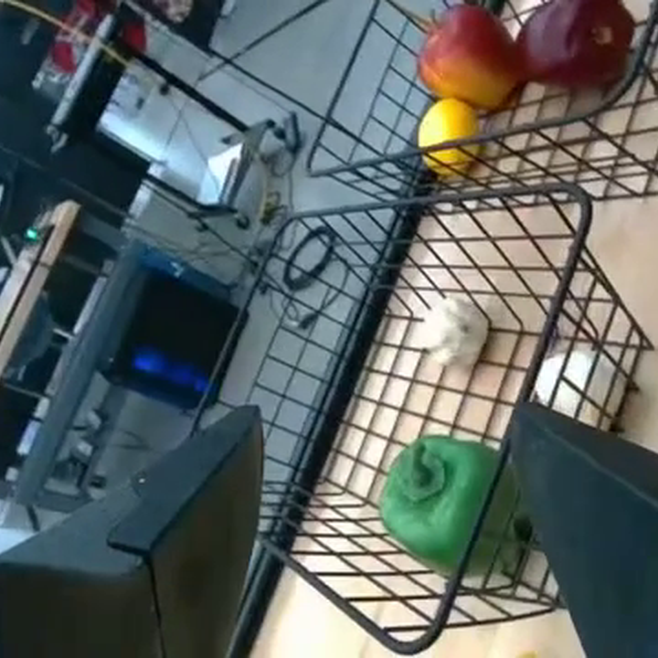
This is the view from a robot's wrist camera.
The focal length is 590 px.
**Farther one, the lemon or the whitish bulb at x=454, y=331?**
The farther one is the lemon.

**Can I get the width of the whitish bulb at x=454, y=331 in cm?**
Somewhere near 5 cm.

